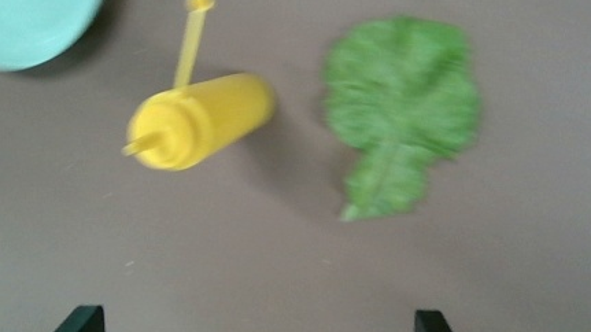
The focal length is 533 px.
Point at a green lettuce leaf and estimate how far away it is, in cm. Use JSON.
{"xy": [402, 106], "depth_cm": 40.9}
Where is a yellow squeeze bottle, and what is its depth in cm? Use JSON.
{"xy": [198, 121], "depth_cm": 30.9}
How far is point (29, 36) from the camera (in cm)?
47.5
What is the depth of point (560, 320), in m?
0.418
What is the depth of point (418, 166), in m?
0.415
